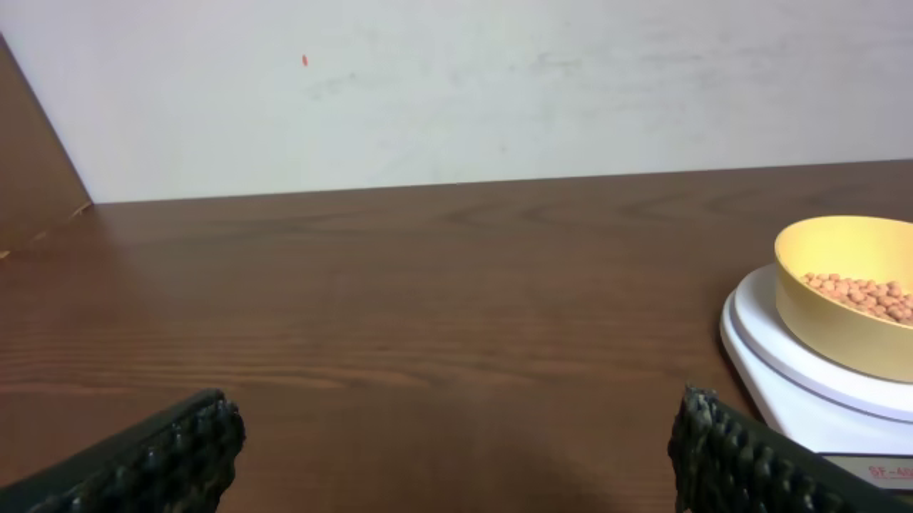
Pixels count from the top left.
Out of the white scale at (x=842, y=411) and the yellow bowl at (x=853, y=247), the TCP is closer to the white scale.
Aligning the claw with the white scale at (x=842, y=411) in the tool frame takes 0.207 m right and 0.111 m down.
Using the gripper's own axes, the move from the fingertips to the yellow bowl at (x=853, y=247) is 0.262 m right, 0.056 m down and 0.206 m forward.
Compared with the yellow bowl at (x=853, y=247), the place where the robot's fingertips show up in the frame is lower.
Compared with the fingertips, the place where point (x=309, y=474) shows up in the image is lower.
